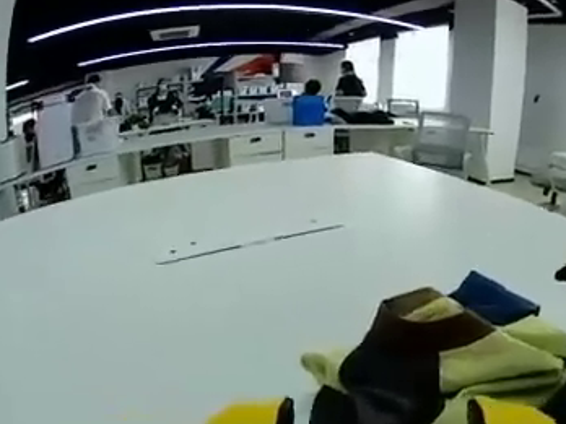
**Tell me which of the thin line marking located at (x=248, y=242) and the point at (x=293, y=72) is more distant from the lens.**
point at (x=293, y=72)

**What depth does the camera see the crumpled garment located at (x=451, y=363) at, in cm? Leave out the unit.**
15.4

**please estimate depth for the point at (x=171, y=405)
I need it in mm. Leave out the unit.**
224

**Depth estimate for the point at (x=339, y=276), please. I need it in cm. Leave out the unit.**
38.4

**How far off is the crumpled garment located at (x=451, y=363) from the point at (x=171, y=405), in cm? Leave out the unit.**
20.3

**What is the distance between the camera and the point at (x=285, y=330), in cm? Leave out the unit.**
30.1

